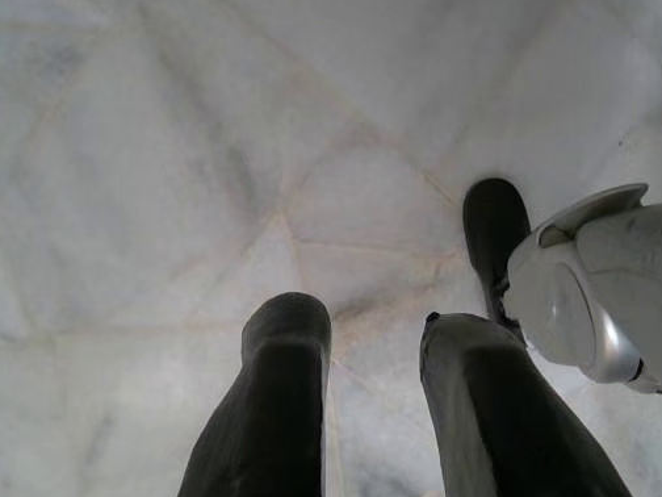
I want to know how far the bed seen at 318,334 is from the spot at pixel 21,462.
The camera can't see the bed from here.
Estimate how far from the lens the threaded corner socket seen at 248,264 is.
I don't see the threaded corner socket anywhere in the frame.
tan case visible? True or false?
False.
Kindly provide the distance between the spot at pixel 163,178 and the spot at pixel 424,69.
Around 34.7 centimeters.
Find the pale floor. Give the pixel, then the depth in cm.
103,153, 68.9 centimeters
